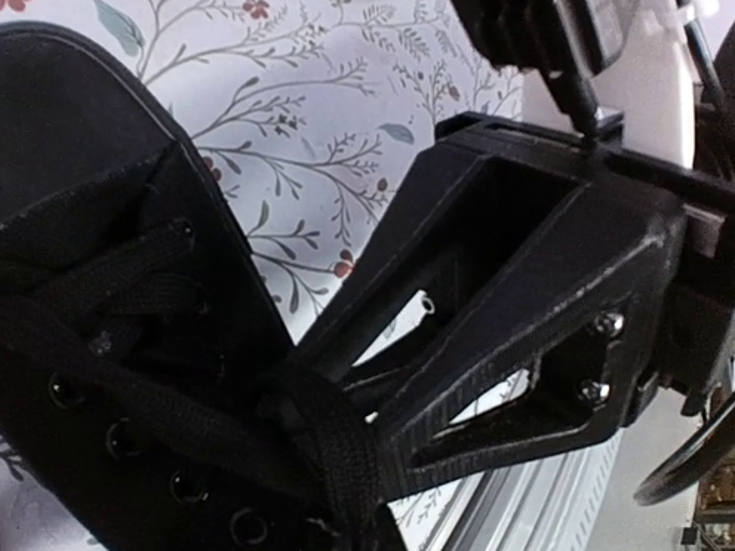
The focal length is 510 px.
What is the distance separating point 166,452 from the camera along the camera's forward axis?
0.315 ft

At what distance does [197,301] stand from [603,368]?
0.096 m

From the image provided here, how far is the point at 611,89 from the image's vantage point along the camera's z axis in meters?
0.117

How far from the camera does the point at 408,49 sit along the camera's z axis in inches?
10.63

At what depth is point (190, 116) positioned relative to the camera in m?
0.166

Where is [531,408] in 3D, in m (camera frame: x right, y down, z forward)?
(0.041, 0.033, 0.119)

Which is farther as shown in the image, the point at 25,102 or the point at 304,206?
the point at 304,206

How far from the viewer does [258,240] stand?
18.0cm

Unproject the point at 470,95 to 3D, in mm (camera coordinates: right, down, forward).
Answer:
(68, -117, 312)

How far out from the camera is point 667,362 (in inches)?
4.74

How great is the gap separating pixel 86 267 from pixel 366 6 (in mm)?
224

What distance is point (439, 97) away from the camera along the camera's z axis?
283 millimetres

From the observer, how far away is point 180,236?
113 millimetres

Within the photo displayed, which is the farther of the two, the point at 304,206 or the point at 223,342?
the point at 304,206

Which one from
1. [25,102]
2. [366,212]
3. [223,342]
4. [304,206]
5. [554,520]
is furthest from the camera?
[554,520]

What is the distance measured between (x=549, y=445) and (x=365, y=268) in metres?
0.061

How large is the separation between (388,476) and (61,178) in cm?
8.9

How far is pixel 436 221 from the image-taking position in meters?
0.115

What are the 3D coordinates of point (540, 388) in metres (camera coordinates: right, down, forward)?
(0.044, 0.029, 0.122)

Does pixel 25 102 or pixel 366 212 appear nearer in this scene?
pixel 25 102

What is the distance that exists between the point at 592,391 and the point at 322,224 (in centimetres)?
12.7

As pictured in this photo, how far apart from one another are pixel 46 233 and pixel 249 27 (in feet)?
0.467

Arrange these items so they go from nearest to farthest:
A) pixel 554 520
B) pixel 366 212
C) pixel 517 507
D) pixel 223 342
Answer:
1. pixel 223 342
2. pixel 366 212
3. pixel 517 507
4. pixel 554 520
